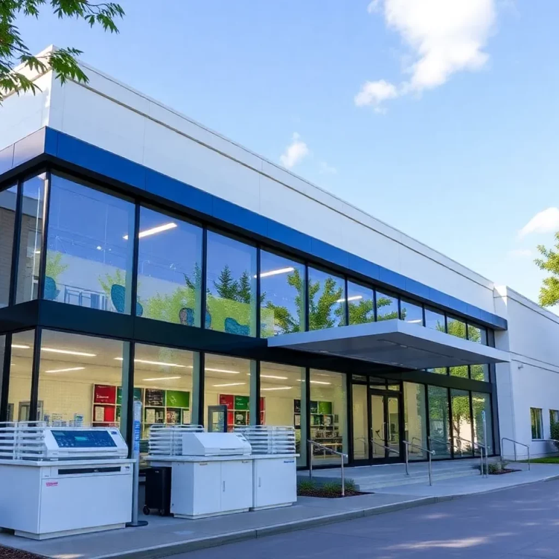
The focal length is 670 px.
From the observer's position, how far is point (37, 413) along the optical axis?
36.1 feet

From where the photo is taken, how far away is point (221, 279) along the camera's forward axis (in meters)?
15.1

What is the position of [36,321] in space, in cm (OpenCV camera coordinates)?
(-399, 69, 1104)

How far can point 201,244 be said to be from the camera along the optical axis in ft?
48.4

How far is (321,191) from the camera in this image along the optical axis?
1855 cm

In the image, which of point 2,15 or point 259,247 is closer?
point 2,15

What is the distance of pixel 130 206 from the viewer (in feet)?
43.5

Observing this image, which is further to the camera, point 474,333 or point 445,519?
point 474,333

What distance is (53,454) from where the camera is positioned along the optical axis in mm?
9141

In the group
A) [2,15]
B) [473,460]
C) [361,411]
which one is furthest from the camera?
[473,460]

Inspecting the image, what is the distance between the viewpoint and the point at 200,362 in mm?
13984

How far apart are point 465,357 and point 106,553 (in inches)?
523

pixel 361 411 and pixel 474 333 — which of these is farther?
pixel 474 333

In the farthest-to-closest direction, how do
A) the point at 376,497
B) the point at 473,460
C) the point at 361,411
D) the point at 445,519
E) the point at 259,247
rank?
1. the point at 473,460
2. the point at 361,411
3. the point at 259,247
4. the point at 376,497
5. the point at 445,519

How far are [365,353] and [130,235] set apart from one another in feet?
23.7

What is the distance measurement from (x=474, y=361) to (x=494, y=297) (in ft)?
33.3

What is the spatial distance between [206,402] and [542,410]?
22012mm

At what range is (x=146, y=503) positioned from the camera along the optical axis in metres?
11.0

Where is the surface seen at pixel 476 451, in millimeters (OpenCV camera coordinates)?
(7602, 6632, 25984)

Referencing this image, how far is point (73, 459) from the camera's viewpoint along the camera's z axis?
9469mm

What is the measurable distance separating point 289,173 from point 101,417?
821cm

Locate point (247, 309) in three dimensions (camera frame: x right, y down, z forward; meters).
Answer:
(-0.75, 0.70, 15.73)

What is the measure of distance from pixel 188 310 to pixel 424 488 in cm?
691
